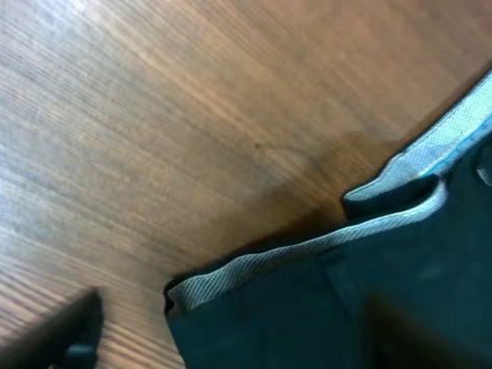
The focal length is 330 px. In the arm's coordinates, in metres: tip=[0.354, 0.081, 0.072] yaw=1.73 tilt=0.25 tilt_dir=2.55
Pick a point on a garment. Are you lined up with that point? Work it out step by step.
Garment: at (452, 246)
Spot straight below the gripper: (205, 205)
Offset right in the image ≈ 0.150 m
Offset up in the image ≈ -0.031 m
Image right, in the arm's axes = (cos(yaw), sin(yaw)) = (cos(1.73), sin(1.73)) = (-0.159, 0.987)
Image up, in the arm's axes = (-sin(yaw), cos(yaw)) = (-0.987, -0.159)
Move = offset right · image right + offset up · image up = 0.150 · (-0.159, 0.987) + (-0.031) · (-0.987, -0.159) = (0.007, 0.153) m
Target = tip + move = (0.354, 0.081) + (0.007, 0.153) = (0.361, 0.234) m
Distance to move = √(0.007² + 0.153²) = 0.153 m
Lined up (within 0.02 m)? 0.153 ≥ 0.02, so no
